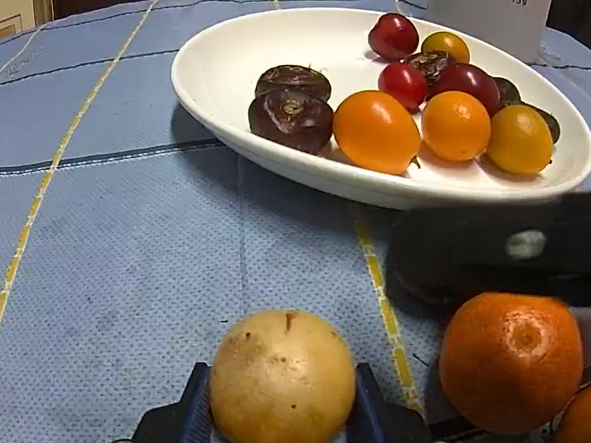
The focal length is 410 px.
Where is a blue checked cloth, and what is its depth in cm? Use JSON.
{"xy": [159, 236], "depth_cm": 16.9}
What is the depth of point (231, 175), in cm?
19.4
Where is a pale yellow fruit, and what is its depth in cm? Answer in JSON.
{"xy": [280, 379], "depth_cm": 9.9}
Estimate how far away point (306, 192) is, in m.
0.187
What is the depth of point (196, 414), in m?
0.097
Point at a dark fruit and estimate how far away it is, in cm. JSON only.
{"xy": [295, 77], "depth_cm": 20.3}
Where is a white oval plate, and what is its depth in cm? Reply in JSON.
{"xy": [218, 65], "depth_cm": 23.5}
